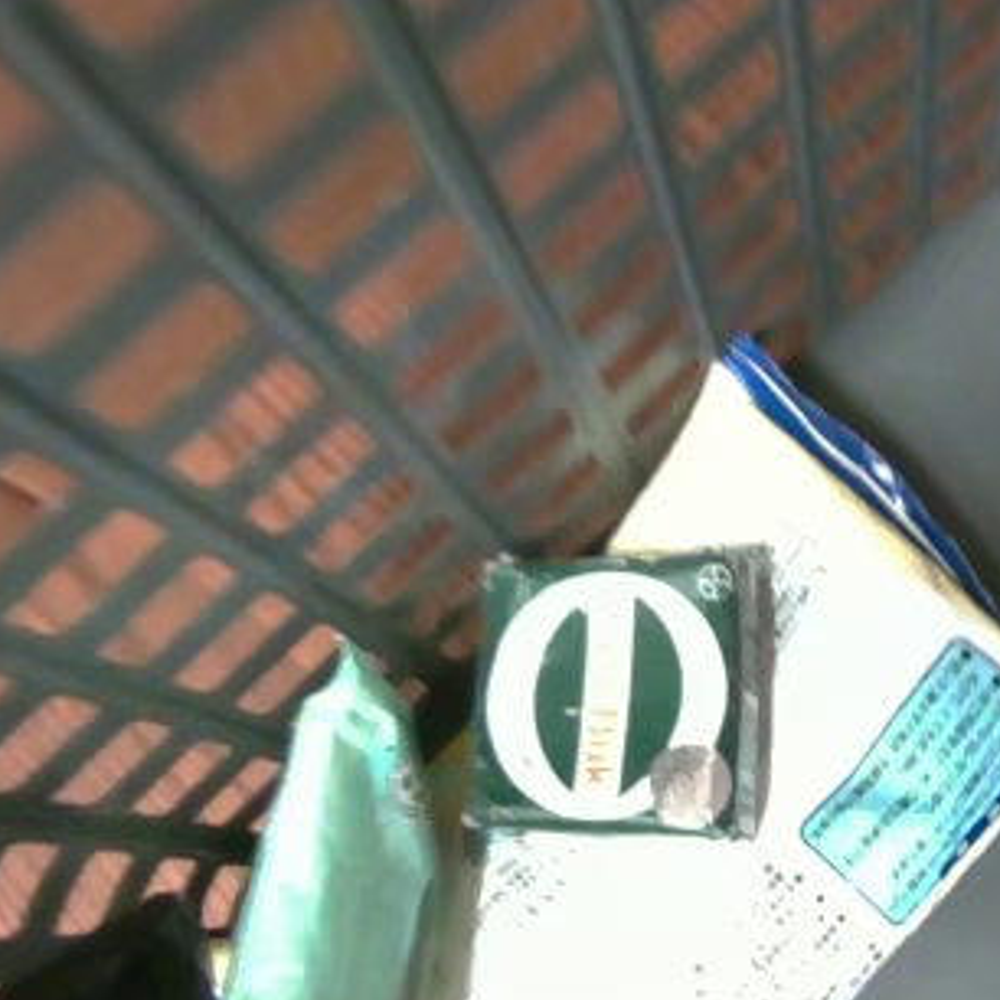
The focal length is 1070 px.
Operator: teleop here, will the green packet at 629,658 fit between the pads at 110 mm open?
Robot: Yes
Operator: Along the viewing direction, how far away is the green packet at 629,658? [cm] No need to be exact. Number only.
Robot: 24
